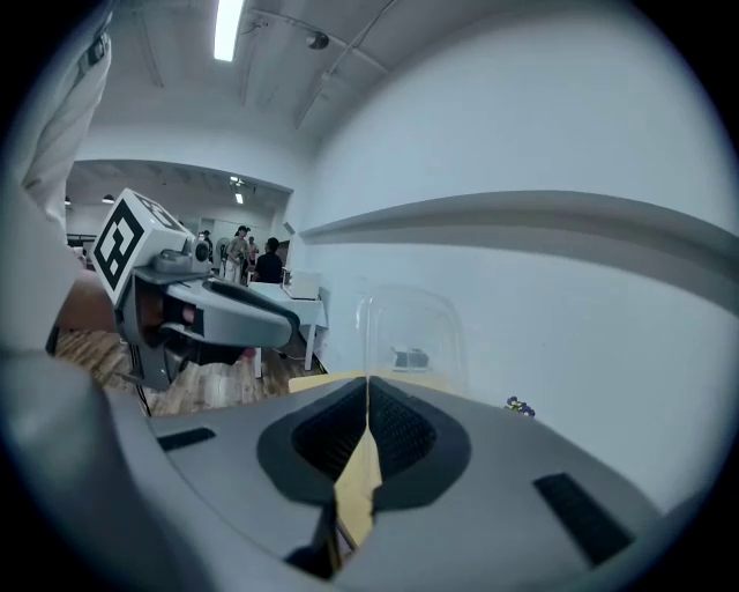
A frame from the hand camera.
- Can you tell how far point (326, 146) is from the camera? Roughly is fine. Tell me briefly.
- Roughly 6 feet from the viewpoint.
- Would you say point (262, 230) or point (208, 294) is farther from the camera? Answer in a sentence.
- Point (262, 230) is the more distant one.
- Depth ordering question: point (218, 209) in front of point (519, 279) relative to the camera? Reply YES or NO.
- NO
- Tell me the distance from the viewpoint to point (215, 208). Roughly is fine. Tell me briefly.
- Depth: 12 feet.
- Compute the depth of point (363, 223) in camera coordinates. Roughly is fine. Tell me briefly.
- Depth: 4 feet.
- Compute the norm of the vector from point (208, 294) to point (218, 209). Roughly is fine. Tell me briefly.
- 20 feet or so.
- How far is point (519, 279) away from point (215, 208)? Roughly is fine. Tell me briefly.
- ~21 feet
